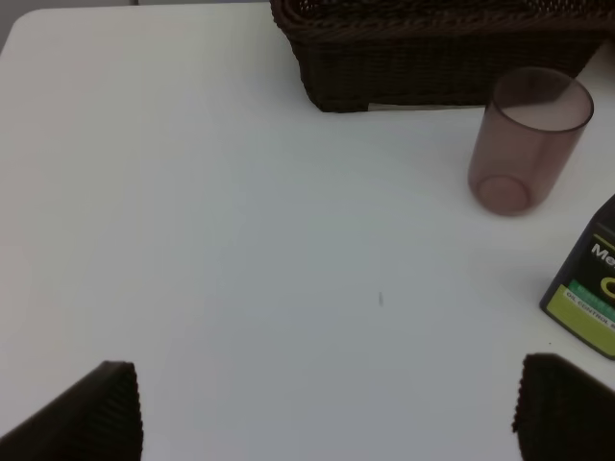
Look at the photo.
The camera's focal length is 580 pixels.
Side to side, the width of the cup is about 6.7 cm.
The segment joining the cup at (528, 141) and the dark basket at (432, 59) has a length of 13.4 cm.
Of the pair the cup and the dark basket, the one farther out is the dark basket.
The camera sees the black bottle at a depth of 37.3 cm.
